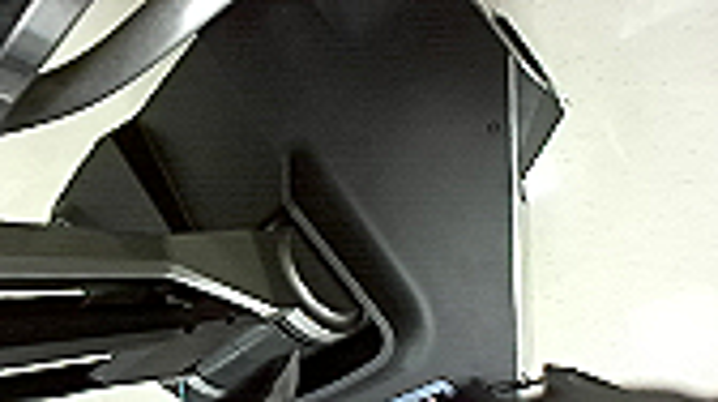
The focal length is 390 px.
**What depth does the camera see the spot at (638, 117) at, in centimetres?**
54.1 centimetres

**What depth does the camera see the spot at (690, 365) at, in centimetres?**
61.8 centimetres

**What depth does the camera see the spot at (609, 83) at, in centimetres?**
53.9 centimetres

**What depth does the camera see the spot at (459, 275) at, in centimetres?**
34.7 centimetres

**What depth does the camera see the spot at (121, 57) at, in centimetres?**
21.7 centimetres

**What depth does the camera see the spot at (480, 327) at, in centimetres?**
35.0 centimetres

